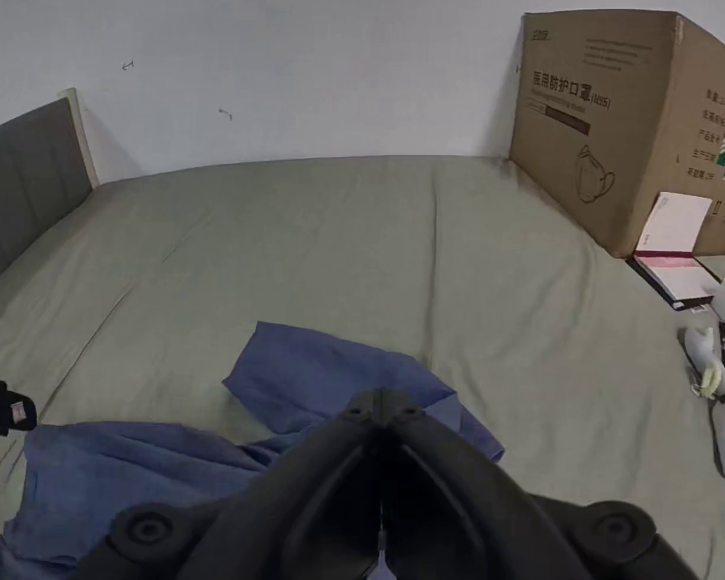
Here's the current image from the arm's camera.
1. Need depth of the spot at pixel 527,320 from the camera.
432 millimetres
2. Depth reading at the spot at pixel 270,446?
309 millimetres
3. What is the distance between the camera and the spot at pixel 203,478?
271 millimetres
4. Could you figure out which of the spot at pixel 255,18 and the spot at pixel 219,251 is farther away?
the spot at pixel 255,18
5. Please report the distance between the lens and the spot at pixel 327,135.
953 millimetres
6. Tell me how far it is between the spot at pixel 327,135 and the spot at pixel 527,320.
811 millimetres
